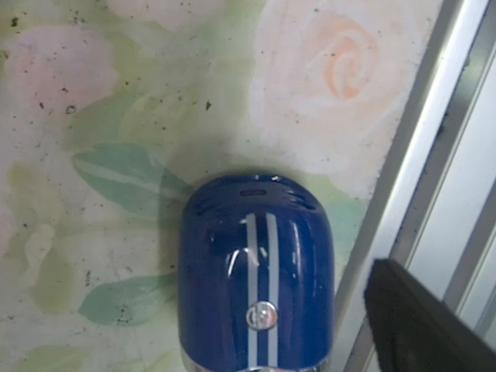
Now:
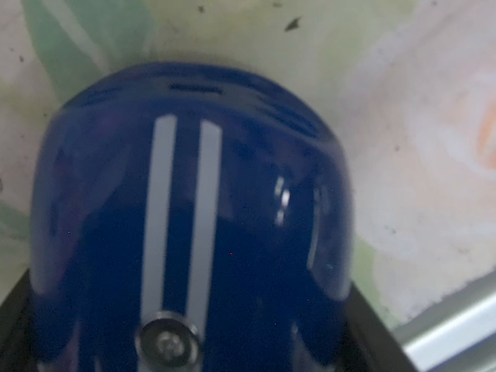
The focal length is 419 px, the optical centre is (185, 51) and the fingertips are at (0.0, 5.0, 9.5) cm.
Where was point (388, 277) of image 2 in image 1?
[344, 182]
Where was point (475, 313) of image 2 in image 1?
[405, 167]
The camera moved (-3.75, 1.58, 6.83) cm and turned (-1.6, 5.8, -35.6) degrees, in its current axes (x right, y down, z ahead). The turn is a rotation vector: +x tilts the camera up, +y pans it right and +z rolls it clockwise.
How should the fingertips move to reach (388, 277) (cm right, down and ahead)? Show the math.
Match in image 1: (344, 182)
Lens distortion: small
Without the rotation = (344, 182) rotated by (1.6, -5.8, 35.6) degrees = (201, 220)
Disparity in x = 201 − 388 = -187 px
Pixels from centre = 201 − 185 = 16 px
Depth = (focal length × move right − pixels from centre × move ahead) ÷ disparity = (419 × (-3.75) − 16 × 6.83) ÷ (-187) = (-1571.25 − 109.28) ÷ (-187) = -1680.53 ÷ (-187) = 9.0 cm
Right of the camera ≈ 4.4 cm
Down from the camera ≈ 4.6 cm
Offset = (right, down, depth) − fingertips = (4.4, 4.6, 9.0) − (0.0, 5.0, 9.5) = (4.4, -0.4, -0.5) cm
Between the fingers? maybe
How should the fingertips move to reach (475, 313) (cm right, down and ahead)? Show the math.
Match in image 1: (405, 167)
Lens distortion: small
Without the rotation = (405, 167) rotated by (1.6, -5.8, 35.6) degrees = (256, 240)
Disparity in x = 256 − 475 = -219 px
Pixels from centre = 256 − 185 = 71 px
Depth = (focal length × move right − pixels from centre × move ahead) ÷ disparity = (419 × (-3.75) − 71 × 6.83) ÷ (-219) = (-1571.25 − 484.93) ÷ (-219) = -2056.18 ÷ (-219) = 9.4 cm
Right of the camera ≈ 6.5 cm
Down from the camera ≈ 5.5 cm
Offset = (right, down, depth) − fingertips = (6.5, 5.5, 9.4) − (0.0, 5.0, 9.5) = (6.5, 0.5, -0.1) cm
Between the fingers? no
